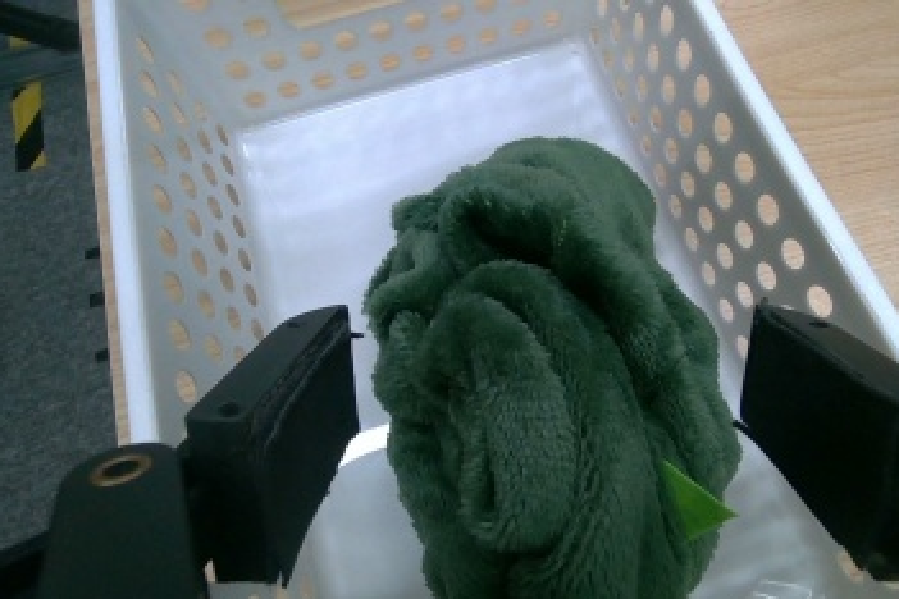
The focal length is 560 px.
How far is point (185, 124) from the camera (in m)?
0.187
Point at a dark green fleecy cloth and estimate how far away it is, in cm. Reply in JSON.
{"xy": [546, 369], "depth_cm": 10.5}
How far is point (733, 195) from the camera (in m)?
0.164
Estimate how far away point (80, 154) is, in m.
0.961
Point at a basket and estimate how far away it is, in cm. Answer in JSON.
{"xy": [293, 108], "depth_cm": 23.2}
